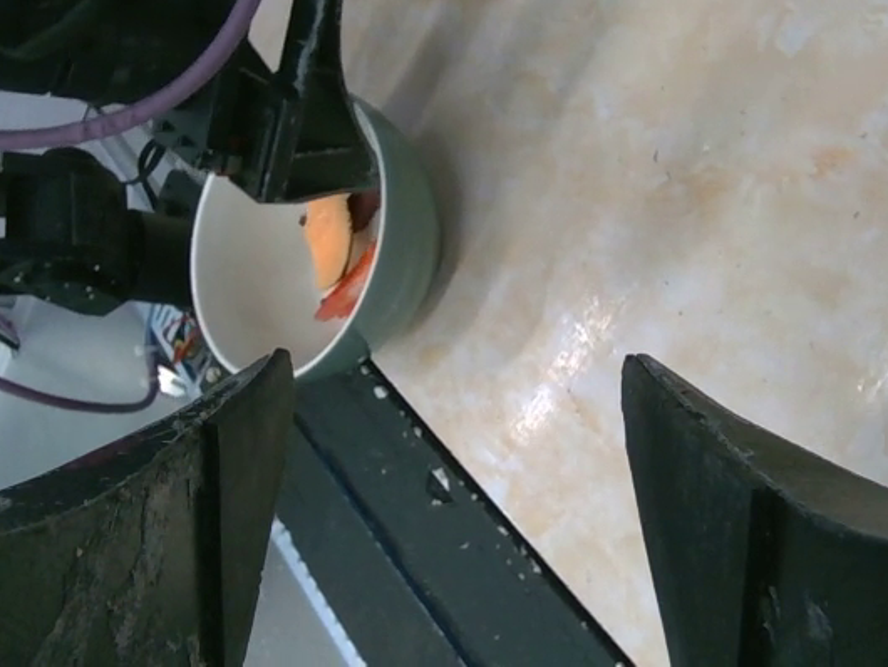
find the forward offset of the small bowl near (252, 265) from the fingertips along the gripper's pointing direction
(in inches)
I'd say 7.8 in.
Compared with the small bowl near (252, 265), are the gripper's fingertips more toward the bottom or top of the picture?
The gripper's fingertips are closer to the bottom edge than the small bowl near (252, 265).
